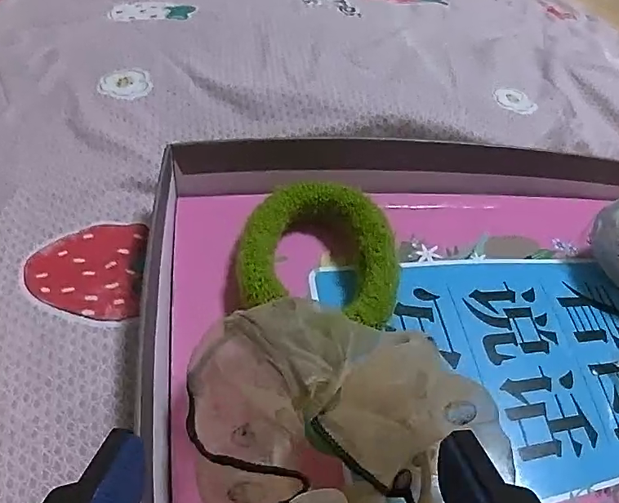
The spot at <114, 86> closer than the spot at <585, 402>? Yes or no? No.
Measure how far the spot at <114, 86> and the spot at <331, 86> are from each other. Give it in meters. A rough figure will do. 0.14 m.
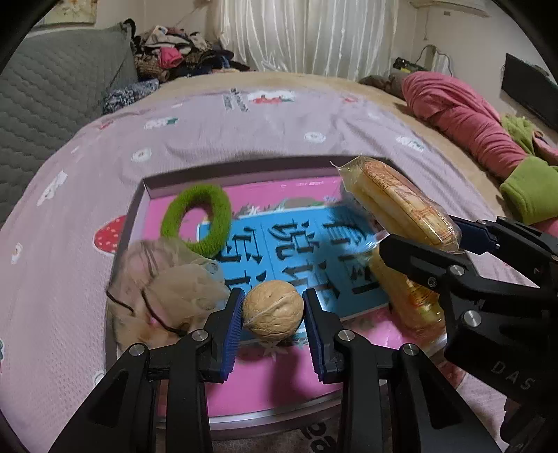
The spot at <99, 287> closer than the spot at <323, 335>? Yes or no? No.
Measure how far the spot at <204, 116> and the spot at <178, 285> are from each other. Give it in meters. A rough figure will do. 0.39 m.
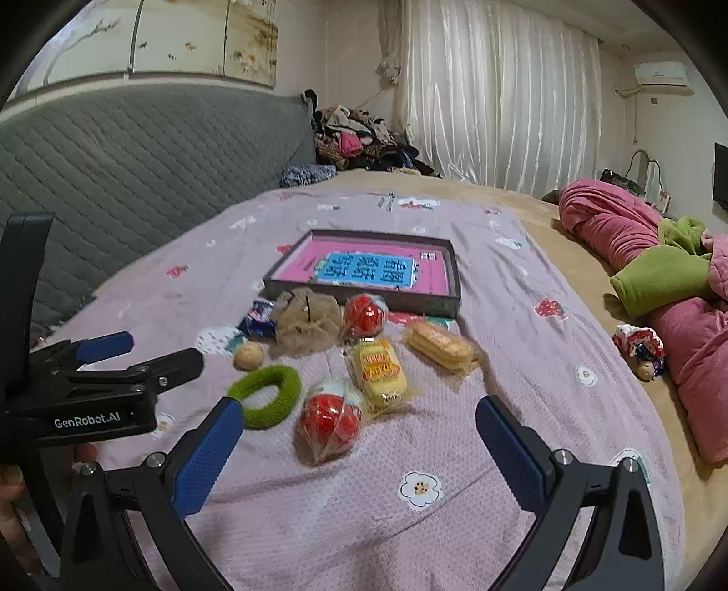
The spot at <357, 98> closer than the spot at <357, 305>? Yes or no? No.
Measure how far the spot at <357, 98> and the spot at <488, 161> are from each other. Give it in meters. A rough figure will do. 1.42 m.
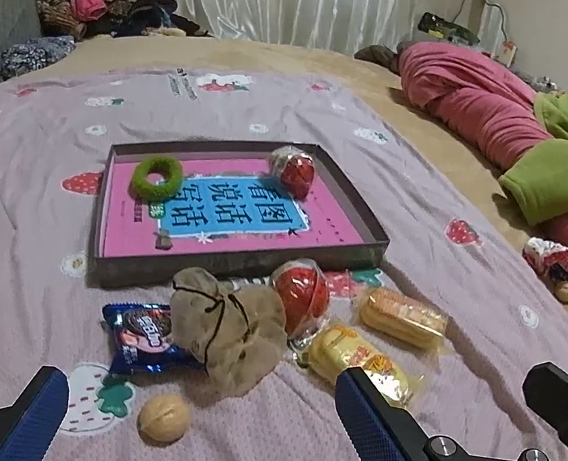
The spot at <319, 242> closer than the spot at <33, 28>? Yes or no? Yes.
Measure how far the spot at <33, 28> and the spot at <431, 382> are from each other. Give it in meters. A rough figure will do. 1.77 m.
